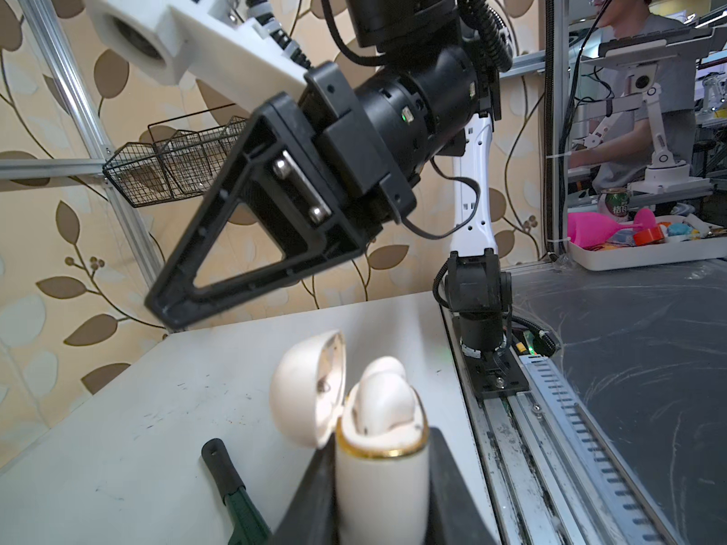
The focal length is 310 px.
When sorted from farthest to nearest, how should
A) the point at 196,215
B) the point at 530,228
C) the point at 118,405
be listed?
the point at 530,228
the point at 118,405
the point at 196,215

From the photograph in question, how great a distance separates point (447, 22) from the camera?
158mm

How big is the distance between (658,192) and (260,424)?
50.04 inches

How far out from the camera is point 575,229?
674mm

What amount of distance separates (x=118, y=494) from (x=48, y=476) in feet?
0.50

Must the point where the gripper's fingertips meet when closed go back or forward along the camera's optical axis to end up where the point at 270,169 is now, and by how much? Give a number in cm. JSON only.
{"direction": "forward", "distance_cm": 3.0}

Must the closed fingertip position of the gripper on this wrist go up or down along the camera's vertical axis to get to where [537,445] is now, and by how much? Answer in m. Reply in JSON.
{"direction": "down", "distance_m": 0.120}

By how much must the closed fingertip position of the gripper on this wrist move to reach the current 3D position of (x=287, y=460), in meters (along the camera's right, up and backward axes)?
(-0.097, -0.163, -0.283)

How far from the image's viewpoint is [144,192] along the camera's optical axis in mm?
781

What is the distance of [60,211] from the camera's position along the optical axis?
0.67 m

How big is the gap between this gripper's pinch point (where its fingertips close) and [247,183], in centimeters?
9.9

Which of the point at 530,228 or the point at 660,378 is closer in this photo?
the point at 660,378

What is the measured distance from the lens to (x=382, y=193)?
0.411ft

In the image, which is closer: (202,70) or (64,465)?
(202,70)

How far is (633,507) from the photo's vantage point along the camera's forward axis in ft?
0.78

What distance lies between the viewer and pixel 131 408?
0.56 m

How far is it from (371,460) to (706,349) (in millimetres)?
531

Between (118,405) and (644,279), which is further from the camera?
(118,405)

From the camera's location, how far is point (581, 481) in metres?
0.27

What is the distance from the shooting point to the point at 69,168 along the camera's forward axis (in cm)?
68.5

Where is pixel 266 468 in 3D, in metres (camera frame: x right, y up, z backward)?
(-0.114, -0.220, -0.373)

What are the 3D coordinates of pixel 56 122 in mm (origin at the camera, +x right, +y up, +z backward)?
(-651, 298, -694)

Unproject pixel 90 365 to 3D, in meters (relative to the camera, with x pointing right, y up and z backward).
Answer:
(-0.566, -0.181, -0.672)

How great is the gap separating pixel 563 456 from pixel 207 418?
0.48 m

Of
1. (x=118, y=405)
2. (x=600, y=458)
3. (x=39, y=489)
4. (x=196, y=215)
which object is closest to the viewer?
(x=196, y=215)

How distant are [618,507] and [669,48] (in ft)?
2.45

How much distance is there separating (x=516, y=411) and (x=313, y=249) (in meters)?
0.34
